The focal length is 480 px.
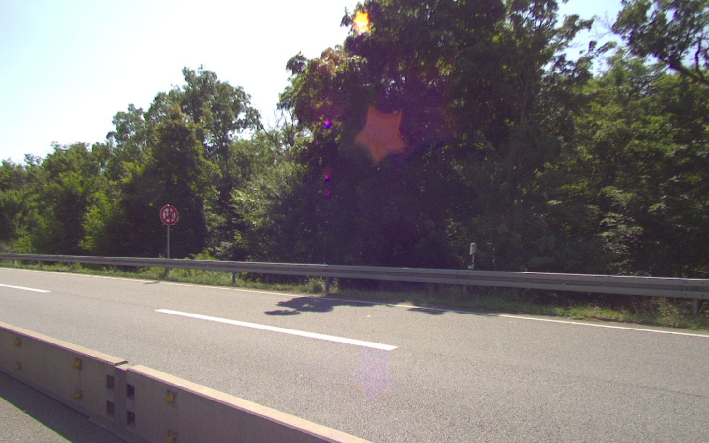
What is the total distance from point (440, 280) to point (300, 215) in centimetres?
756

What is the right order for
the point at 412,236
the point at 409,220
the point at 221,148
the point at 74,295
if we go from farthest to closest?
1. the point at 221,148
2. the point at 412,236
3. the point at 409,220
4. the point at 74,295

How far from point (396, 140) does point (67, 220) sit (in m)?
28.2

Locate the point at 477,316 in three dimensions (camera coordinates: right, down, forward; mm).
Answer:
(2293, 1743, 9223)

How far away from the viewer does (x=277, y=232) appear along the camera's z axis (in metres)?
19.6

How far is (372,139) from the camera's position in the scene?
1747 centimetres

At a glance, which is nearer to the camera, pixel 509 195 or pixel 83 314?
pixel 83 314

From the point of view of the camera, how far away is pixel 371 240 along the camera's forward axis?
16412 millimetres

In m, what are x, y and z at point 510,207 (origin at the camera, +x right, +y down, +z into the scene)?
(4.55, -0.41, 14.49)

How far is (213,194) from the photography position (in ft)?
103

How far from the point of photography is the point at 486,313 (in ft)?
31.8

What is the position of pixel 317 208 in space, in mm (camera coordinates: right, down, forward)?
(-1427, -492, 18587)

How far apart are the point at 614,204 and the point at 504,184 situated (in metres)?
11.4

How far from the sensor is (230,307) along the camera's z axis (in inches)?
409

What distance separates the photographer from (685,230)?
19.8 m

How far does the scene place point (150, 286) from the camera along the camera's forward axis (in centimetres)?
1564

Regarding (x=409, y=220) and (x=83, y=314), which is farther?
(x=409, y=220)

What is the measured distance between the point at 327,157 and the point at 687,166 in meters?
17.7

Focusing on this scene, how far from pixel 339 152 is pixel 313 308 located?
28.4ft

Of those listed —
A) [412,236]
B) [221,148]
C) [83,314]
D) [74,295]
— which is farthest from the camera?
[221,148]

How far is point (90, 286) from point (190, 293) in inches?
195

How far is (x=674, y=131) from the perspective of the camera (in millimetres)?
17661
